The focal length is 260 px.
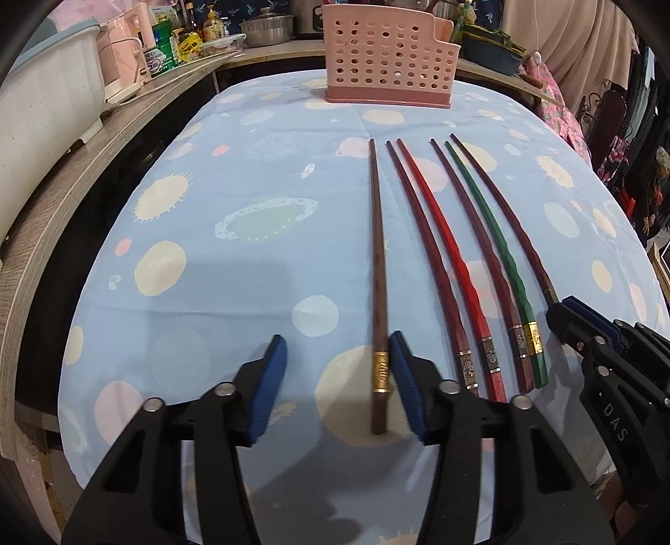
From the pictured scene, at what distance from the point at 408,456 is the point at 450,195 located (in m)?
0.181

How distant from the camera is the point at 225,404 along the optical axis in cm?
6.7

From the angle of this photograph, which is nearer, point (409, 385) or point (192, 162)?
point (409, 385)

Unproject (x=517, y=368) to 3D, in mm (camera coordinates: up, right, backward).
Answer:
(-54, 101, -110)

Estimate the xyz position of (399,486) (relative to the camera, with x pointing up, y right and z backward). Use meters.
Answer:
(-0.098, 0.029, -0.085)

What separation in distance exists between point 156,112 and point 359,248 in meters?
0.324

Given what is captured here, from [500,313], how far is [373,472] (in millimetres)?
111

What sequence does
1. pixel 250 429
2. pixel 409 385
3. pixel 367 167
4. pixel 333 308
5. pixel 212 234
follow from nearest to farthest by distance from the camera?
1. pixel 250 429
2. pixel 409 385
3. pixel 333 308
4. pixel 212 234
5. pixel 367 167

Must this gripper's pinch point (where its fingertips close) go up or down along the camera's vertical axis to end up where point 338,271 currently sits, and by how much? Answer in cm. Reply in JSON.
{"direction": "up", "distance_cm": 3.5}

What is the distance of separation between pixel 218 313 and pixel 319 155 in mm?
158

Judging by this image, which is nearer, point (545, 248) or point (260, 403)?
point (260, 403)

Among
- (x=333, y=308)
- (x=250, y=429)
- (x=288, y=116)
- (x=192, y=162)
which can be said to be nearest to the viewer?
(x=250, y=429)

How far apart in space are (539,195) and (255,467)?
31.3cm

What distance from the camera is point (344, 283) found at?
0.472 ft

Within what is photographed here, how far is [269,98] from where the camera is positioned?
1.031ft

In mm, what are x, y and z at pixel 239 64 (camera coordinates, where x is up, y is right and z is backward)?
(514, -240, -452)

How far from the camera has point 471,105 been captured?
1.034 ft

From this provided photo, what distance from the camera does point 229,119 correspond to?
27.8 cm

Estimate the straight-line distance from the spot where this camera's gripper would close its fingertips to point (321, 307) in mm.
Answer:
19

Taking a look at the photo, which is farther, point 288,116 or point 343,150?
point 288,116

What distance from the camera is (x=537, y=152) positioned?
242 millimetres

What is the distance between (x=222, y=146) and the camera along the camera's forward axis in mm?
236

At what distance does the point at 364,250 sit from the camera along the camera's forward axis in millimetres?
156

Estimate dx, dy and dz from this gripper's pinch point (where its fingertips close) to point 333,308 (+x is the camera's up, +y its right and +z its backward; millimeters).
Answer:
(16, -1, -5)

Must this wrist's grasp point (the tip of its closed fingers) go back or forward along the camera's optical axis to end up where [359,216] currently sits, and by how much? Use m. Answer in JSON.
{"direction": "forward", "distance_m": 0.041}

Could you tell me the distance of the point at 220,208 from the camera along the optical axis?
18.1 centimetres

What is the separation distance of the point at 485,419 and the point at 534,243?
0.162m
